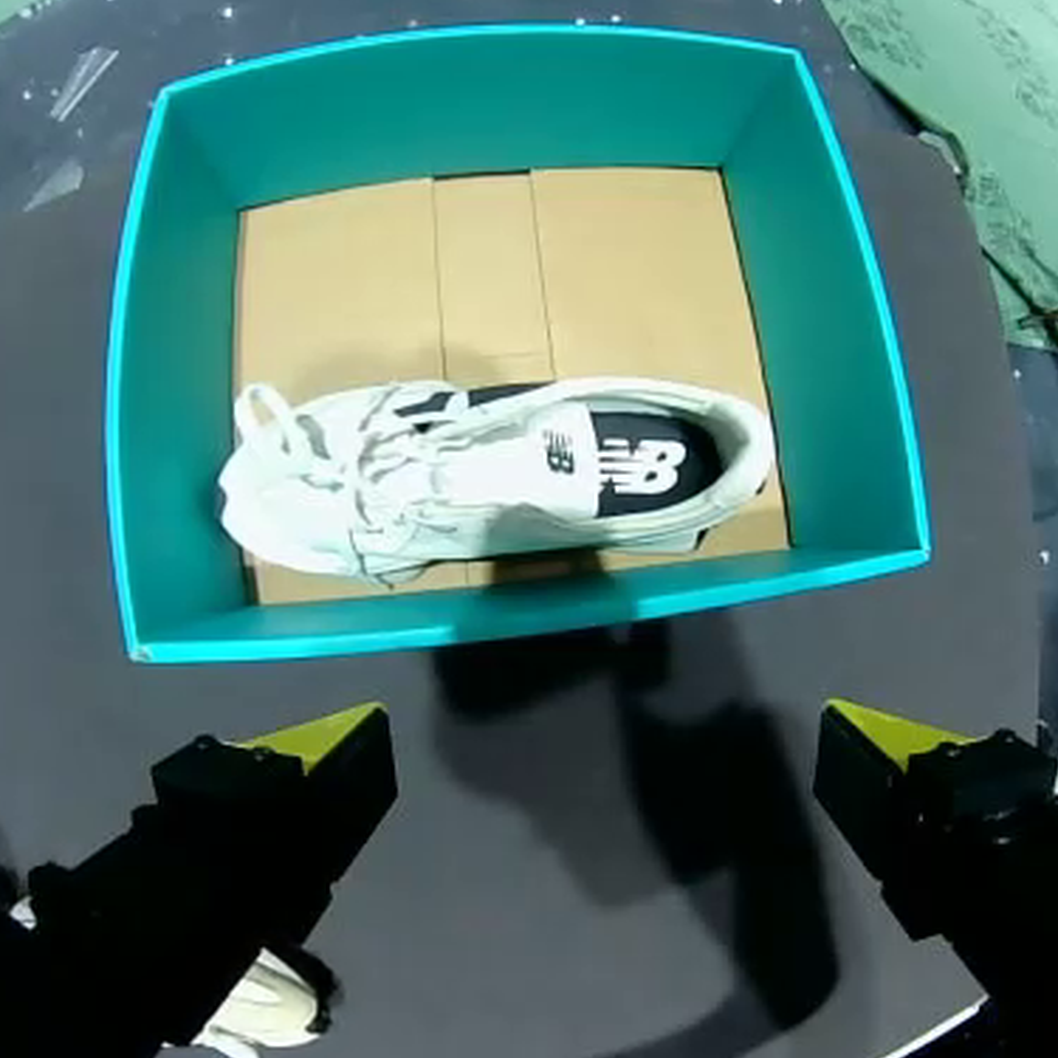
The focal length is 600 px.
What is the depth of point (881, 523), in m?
0.28
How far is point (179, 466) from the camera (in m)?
0.25
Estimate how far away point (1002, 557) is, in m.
0.44
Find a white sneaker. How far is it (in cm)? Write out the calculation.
Pixel: (376, 483)
Edges: (495, 392), (497, 555)
Apparent size = √((497 - 495)² + (555 - 392)²) = 163 px
Real size ≈ 7.5 cm
Depth = focal length · real size / apparent size = 600 · 7.5 / 163 = 27.6 cm
